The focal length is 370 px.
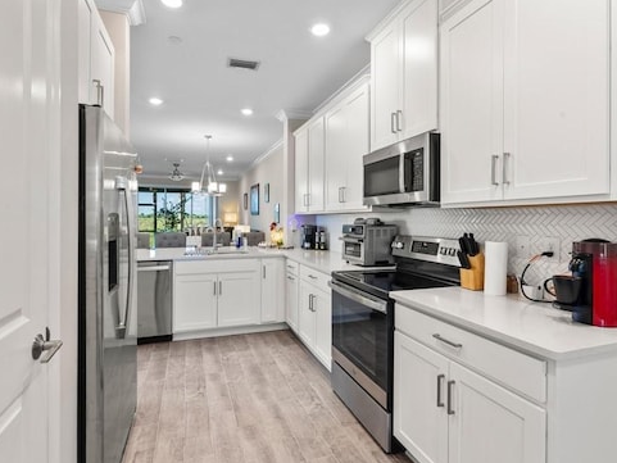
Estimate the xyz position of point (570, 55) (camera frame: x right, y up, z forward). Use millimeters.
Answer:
(966, 651, 1383)

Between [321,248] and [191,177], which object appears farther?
[191,177]

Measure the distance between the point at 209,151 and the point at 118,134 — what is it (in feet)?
20.4

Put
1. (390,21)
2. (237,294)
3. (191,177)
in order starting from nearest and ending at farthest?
(390,21) → (237,294) → (191,177)

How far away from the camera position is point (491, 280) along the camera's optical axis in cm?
189

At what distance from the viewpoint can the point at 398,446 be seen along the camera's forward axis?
6.59ft

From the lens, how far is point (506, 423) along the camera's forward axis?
50.8 inches

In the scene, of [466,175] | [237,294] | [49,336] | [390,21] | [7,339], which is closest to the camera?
[7,339]

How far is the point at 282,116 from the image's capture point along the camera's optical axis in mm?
4916

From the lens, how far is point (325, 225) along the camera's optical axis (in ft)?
15.4

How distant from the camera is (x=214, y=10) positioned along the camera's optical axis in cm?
245

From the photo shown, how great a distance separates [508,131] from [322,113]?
8.10ft

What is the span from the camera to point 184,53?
3.11 metres

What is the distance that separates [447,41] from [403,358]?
1684 mm

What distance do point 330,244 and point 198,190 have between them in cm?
256

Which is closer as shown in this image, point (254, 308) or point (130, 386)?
point (130, 386)

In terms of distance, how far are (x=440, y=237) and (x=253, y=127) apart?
397cm

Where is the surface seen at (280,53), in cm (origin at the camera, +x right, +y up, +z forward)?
(-24, 151, 311)

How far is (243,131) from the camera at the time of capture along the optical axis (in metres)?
5.93

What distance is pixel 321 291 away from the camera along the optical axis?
10.2 feet

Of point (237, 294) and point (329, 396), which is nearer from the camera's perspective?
point (329, 396)

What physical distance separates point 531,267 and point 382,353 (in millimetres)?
875

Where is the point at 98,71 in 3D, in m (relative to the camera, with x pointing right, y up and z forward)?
(-1.19, 0.91, 2.05)
